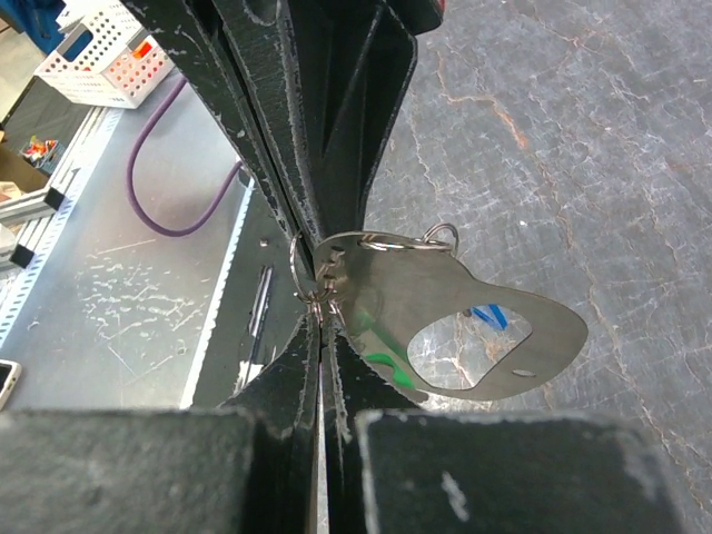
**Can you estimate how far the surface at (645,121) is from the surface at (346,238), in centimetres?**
roughly 35.1 centimetres

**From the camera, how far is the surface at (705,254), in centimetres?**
roughly 31.8 centimetres

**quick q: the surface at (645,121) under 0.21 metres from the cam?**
no

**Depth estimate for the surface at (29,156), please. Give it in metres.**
roughly 2.772 metres

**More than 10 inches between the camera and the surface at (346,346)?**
no

